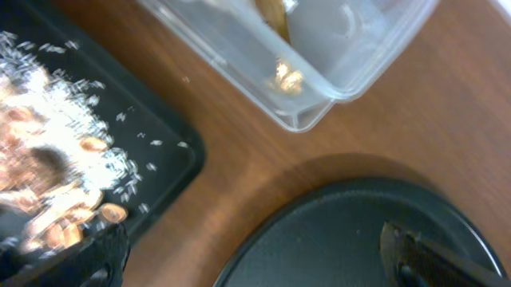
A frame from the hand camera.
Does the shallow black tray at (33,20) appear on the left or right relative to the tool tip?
left
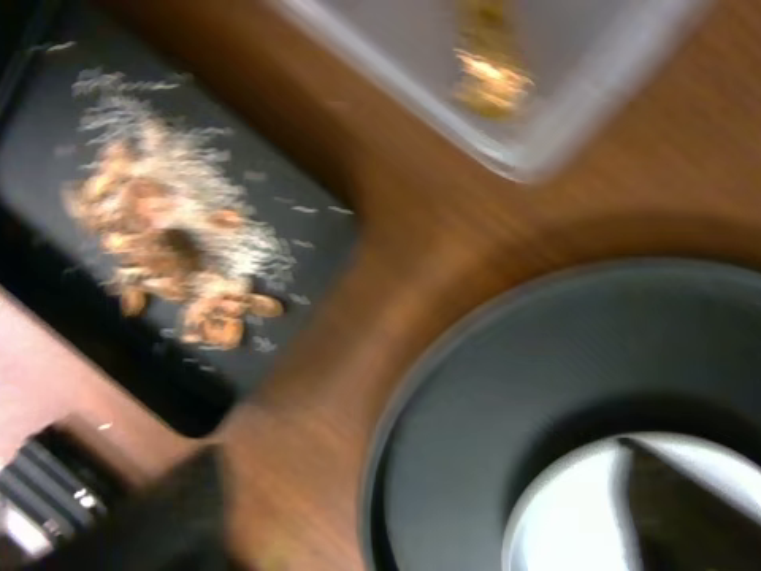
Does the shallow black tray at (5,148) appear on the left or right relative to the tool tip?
left
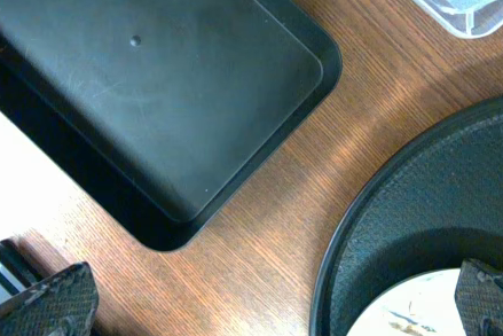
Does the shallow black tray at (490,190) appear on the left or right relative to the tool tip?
right
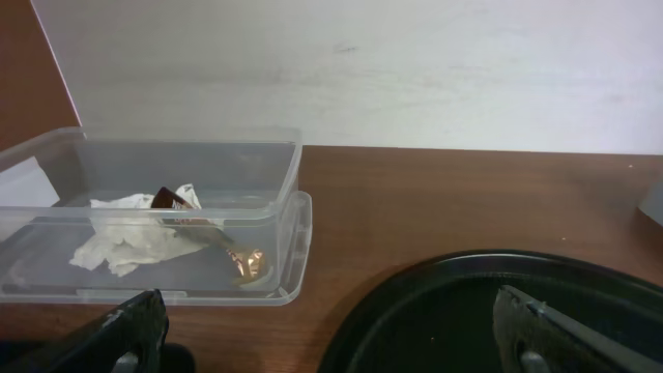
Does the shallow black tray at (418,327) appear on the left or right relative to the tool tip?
right
